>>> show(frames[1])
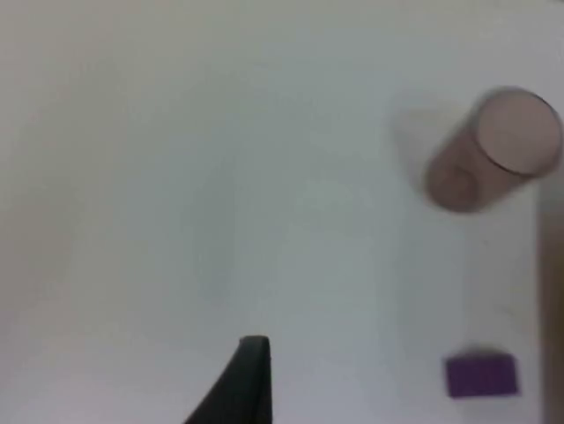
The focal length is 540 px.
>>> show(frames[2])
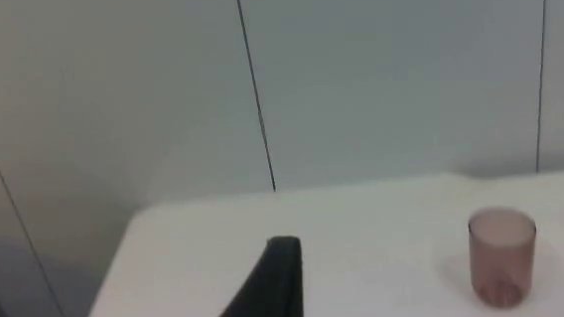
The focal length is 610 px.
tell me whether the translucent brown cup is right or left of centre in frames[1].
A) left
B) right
B
